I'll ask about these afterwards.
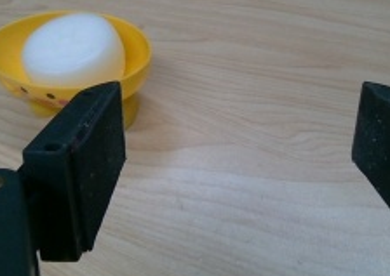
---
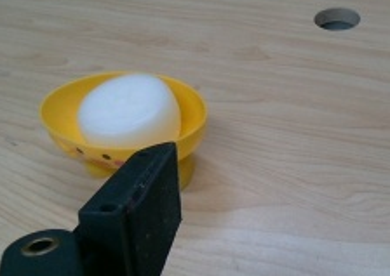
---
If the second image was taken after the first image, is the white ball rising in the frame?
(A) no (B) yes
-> (A) no
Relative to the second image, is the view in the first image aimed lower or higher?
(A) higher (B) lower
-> (B) lower
